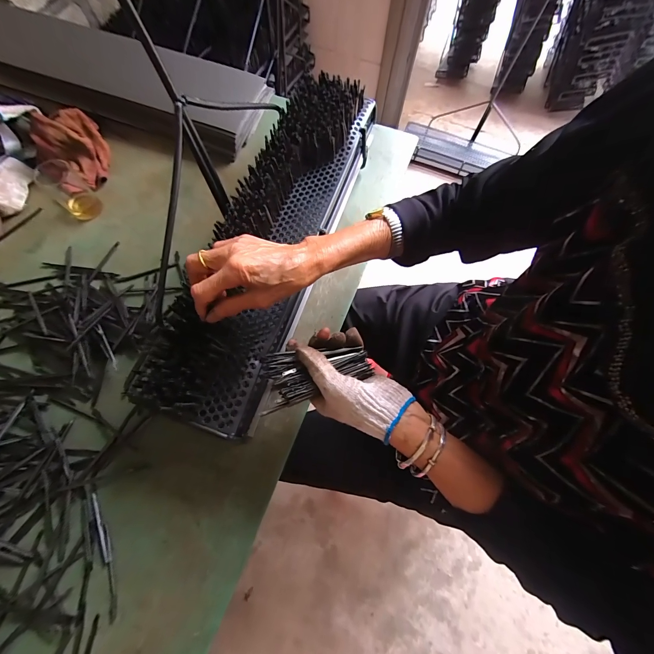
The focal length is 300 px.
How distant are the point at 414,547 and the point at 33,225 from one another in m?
1.230

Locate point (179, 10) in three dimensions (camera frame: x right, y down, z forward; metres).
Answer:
(-0.501, -1.074, 1.004)

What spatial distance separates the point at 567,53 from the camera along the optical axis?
1.582 meters

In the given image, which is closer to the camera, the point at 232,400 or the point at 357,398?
the point at 357,398

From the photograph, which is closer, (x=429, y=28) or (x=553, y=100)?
(x=553, y=100)

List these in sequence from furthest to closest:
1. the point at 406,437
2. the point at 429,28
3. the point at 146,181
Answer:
the point at 429,28, the point at 146,181, the point at 406,437

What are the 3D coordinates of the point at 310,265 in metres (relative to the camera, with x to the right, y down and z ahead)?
(-0.017, -0.066, 0.317)

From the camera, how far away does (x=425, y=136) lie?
4.477 feet

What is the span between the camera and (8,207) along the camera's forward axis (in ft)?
1.783

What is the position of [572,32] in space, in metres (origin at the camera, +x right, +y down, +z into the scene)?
(1.238, -1.487, 1.493)

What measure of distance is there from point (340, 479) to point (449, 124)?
1654mm

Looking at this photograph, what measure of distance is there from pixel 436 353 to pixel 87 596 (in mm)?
539

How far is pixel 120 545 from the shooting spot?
37.9cm

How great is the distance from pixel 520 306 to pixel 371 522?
35.37 inches

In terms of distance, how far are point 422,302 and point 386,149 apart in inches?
13.41

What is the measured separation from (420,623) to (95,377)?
42.01 inches

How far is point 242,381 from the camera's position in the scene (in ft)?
1.192

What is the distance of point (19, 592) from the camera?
36.1 centimetres

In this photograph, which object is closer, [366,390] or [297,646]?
[366,390]

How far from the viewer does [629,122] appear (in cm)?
18.3

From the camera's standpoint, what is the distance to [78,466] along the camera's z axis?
1.337 feet

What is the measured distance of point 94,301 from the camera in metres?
0.487

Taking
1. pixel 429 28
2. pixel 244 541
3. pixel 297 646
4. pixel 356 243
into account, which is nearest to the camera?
pixel 356 243
